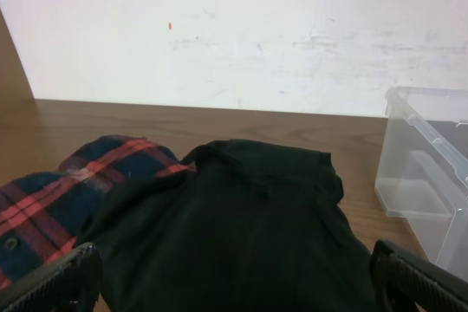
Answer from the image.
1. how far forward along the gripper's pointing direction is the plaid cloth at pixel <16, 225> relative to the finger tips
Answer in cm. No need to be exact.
13
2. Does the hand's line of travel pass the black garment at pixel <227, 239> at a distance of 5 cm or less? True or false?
False.
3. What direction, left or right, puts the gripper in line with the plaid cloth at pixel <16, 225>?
left
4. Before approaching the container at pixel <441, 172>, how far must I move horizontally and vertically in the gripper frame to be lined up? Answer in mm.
right by 180; down by 44
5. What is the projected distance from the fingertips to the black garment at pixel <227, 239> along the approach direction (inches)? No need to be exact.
5
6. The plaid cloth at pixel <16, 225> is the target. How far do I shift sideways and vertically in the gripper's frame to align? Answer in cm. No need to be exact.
left by 20; down by 10
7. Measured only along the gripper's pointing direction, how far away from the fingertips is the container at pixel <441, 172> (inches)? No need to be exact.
5
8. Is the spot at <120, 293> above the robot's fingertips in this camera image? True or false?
False.
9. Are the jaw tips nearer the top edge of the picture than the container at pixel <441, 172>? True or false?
False.
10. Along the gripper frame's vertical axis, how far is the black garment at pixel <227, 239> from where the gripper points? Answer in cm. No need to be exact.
down by 11
